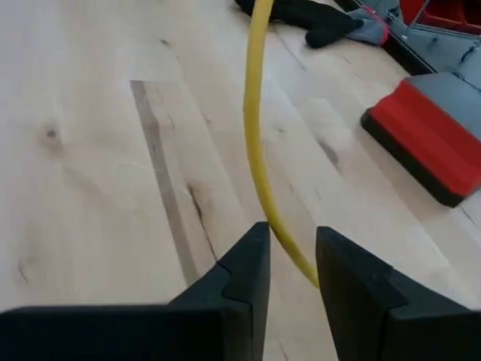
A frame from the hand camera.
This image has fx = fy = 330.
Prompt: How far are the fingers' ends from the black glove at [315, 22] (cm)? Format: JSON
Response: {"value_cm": 37.4}

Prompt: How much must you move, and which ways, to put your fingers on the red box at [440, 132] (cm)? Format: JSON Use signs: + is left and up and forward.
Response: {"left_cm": -13.0, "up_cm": 0.2, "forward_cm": 16.0}

